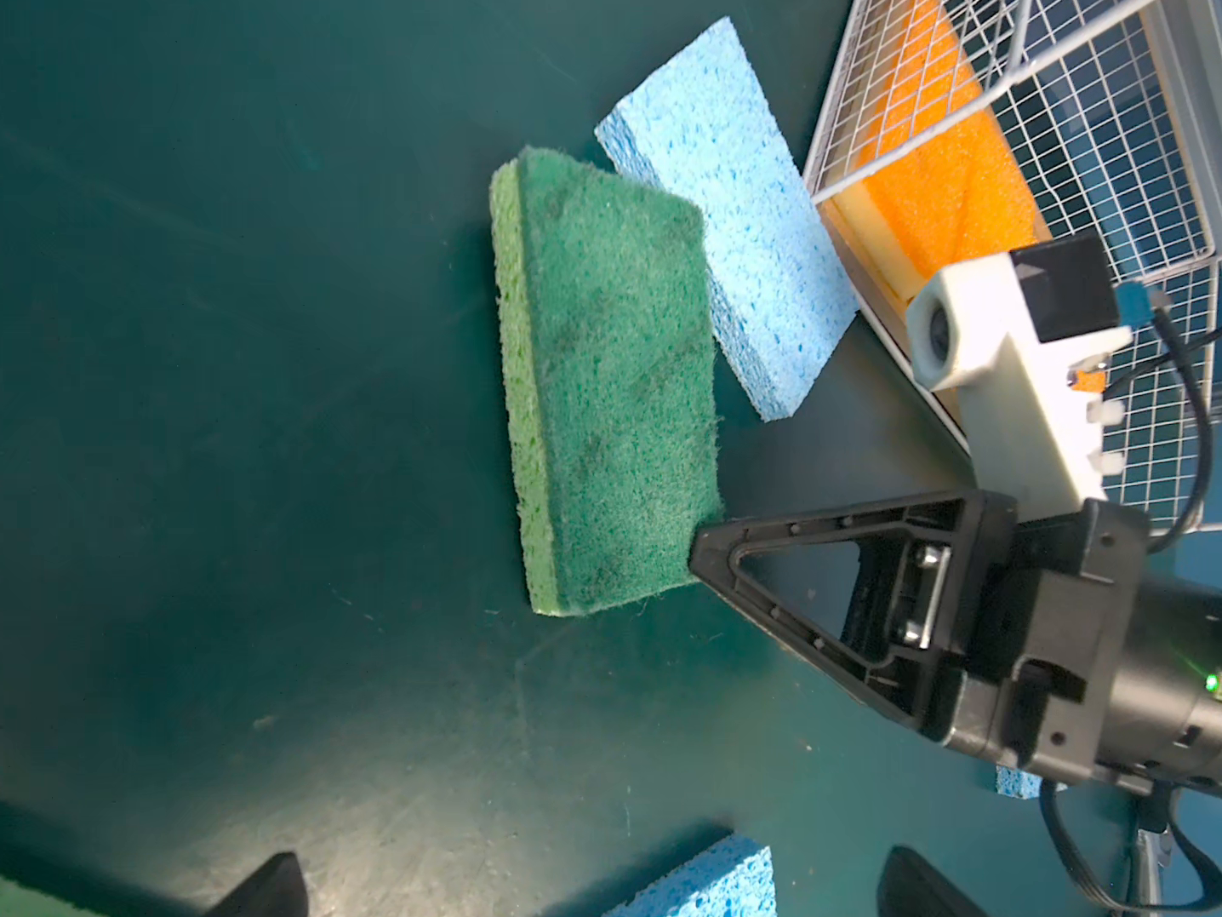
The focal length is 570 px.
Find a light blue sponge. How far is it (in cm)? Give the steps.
Pixel: (731, 222)
Edge pixels: (658, 69), (827, 360)
Size in pixels = sqrt((827 - 658)**2 + (360 - 69)**2) = 337 px
Physical size ~ 11.6 cm
Distance = focal length * physical size / size in pixels = 570 * 11.6 / 337 = 19.6 cm
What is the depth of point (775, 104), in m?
0.24
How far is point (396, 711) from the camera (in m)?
0.15
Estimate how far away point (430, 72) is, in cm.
15.7
